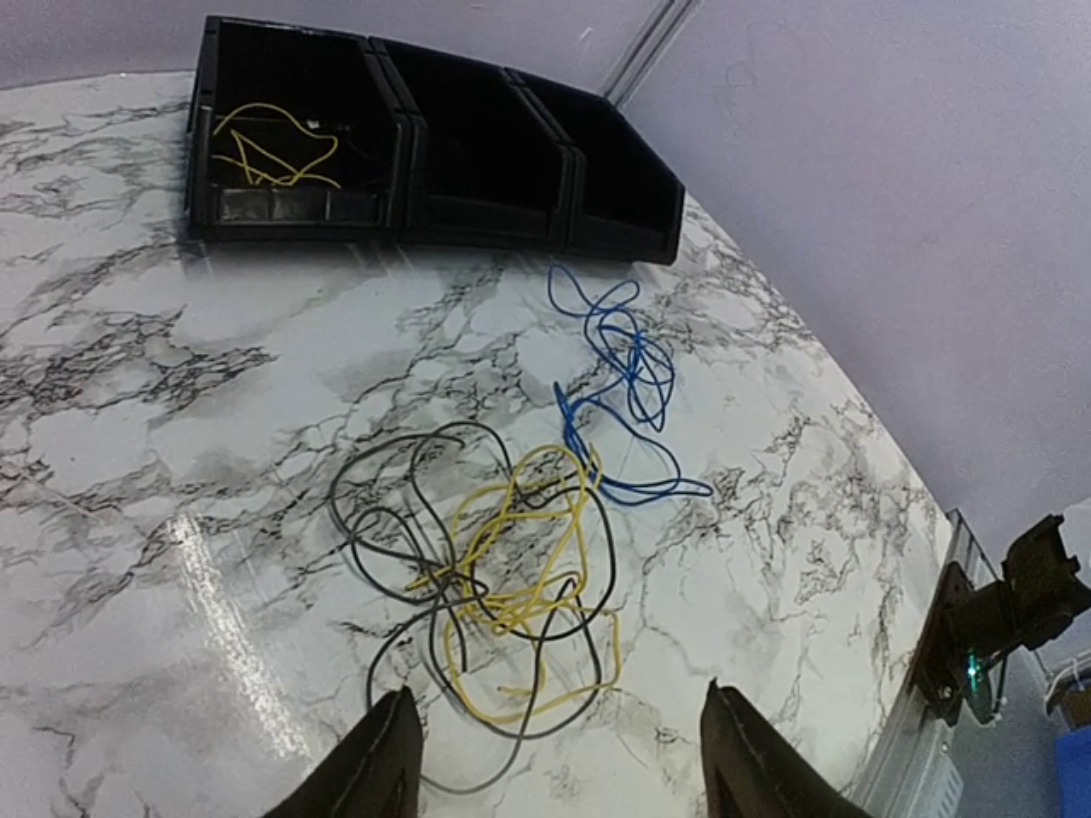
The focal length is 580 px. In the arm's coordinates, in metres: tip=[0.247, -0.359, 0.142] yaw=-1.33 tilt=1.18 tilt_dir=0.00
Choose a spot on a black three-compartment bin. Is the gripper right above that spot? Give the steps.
Black three-compartment bin: pixel (338, 137)
Spot straight below the gripper: (386, 759)
Gap right in the image ≈ -0.114 m
Gap up in the image ≈ 0.376 m
Image right, in the arm's axes = (cos(yaw), sin(yaw)) = (cos(-1.33), sin(-1.33)) = (0.238, -0.971)
Image up, in the arm's axes = (-sin(yaw), cos(yaw)) = (0.971, 0.238)
Move = gap right × image right + gap up × image up = -0.114 × (0.238, -0.971) + 0.376 × (0.971, 0.238) = (0.338, 0.200) m
Target = tip + move = (0.247, -0.359) + (0.338, 0.200) = (0.585, -0.159) m
Length of the move = √(0.338² + 0.200²) = 0.393 m
Lined up (within 0.02 m)? 0.393 ≥ 0.02, so no
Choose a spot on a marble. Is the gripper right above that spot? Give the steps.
Marble: pixel (191, 634)
Spot straight below the gripper: (386, 759)
Gap right in the image ≈ -0.080 m
Gap up in the image ≈ 0.031 m
Image right, in the arm's axes = (cos(yaw), sin(yaw)) = (cos(-1.33), sin(-1.33)) = (0.238, -0.971)
Image up, in the arm's axes = (-sin(yaw), cos(yaw)) = (0.971, 0.238)
Move = gap right × image right + gap up × image up = -0.080 × (0.238, -0.971) + 0.031 × (0.971, 0.238) = (0.011, 0.085) m
Target = tip + move = (0.247, -0.359) + (0.011, 0.085) = (0.258, -0.274) m
Length of the move = √(0.011² + 0.085²) = 0.086 m
Lined up (within 0.02 m)? 0.086 ≥ 0.02, so no
